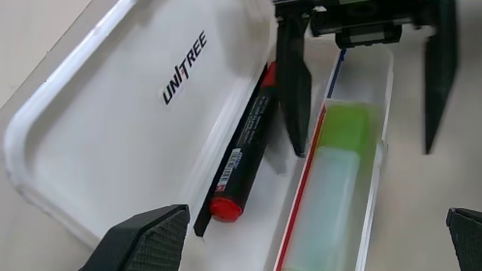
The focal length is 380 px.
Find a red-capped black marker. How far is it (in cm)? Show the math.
Location: (232, 190)
Edges: (238, 138), (264, 147)
Size in the image = sqrt((264 - 238)^2 + (147 - 138)^2) = 28 px
Real size ≈ 1.5 cm
Depth = focal length * real size / size in the image = 380 * 1.5 / 28 = 20.4 cm
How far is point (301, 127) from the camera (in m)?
0.205
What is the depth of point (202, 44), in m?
0.205
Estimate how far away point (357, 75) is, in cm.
24.2
